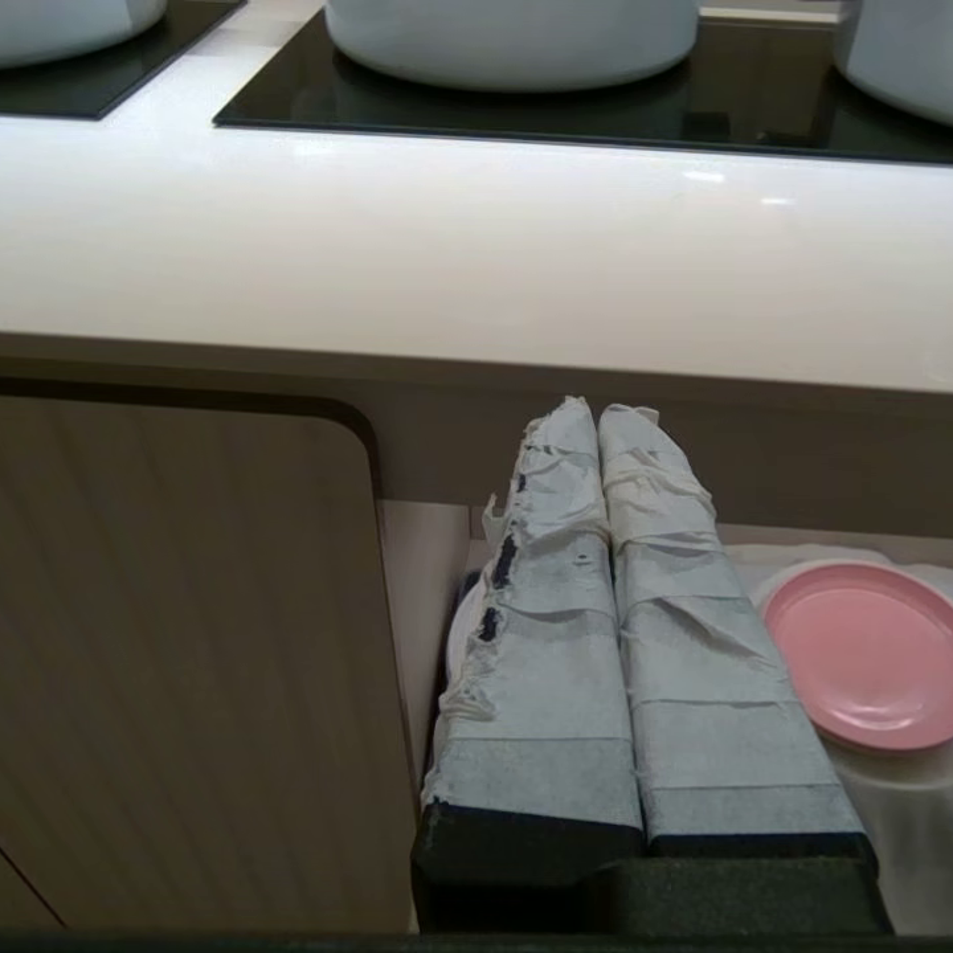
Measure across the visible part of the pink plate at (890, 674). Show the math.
Actual size ≈ 19.5 cm
Endpoints: (843, 563), (923, 749)
Apparent size = sqrt((923 - 843)^2 + (749 - 563)^2) = 202 px
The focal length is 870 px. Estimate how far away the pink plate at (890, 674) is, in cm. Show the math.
Depth = focal length * actual size / apparent size = 870 * 19.5 / 202 = 84.0 cm
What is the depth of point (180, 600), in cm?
54.8
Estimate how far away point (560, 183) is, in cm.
57.2
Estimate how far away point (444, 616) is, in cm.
78.1
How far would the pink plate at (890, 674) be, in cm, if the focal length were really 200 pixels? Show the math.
Depth = focal length * actual size / apparent size = 200 * 19.5 / 202 = 19.3 cm
